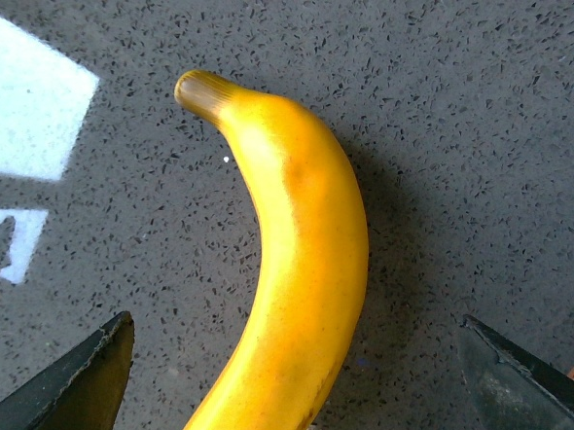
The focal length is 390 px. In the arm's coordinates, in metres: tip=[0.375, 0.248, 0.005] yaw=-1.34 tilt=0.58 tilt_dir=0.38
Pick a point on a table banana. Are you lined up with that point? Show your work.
Table banana: pixel (272, 388)
Going straight down, the gripper lands at: (294, 310)
Gap right in the image ≈ -0.008 m
Gap up in the image ≈ -0.028 m
Image right, in the arm's axes = (cos(yaw), sin(yaw)) = (cos(-1.34), sin(-1.34)) = (0.229, -0.973)
Image up, in the arm's axes = (-sin(yaw), cos(yaw)) = (0.973, 0.229)
Move = gap right × image right + gap up × image up = -0.008 × (0.229, -0.973) + (-0.028) × (0.973, 0.229) = (-0.029, 0.001) m
Target = tip + move = (0.375, 0.248) + (-0.029, 0.001) = (0.346, 0.249) m
Distance to move = √((-0.029)² + 0.001²) = 0.029 m
Lined up (within 0.02 m)? 0.029 ≥ 0.02, so no
